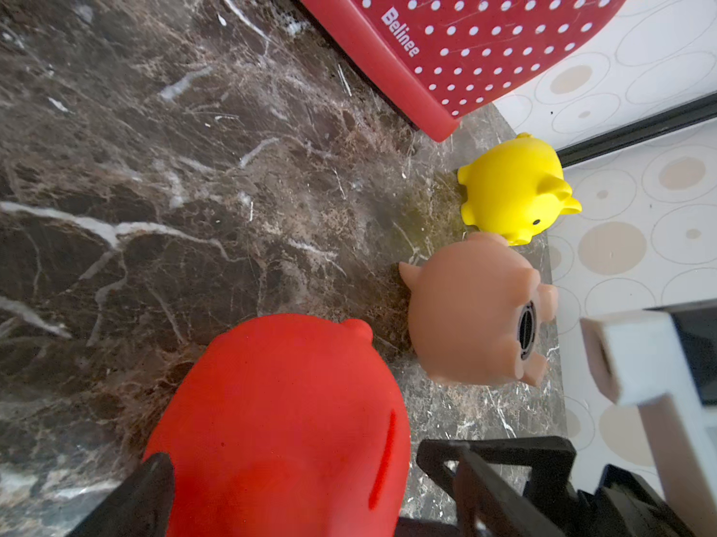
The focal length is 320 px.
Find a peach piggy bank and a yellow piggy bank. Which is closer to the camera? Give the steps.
Peach piggy bank: at (482, 301), depth ≈ 24.2 cm
Yellow piggy bank: at (520, 193), depth ≈ 36.3 cm
Depths: 24.2 < 36.3
Answer: peach piggy bank
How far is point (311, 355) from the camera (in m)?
0.12
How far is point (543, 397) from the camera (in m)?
0.55
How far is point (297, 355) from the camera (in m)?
0.12
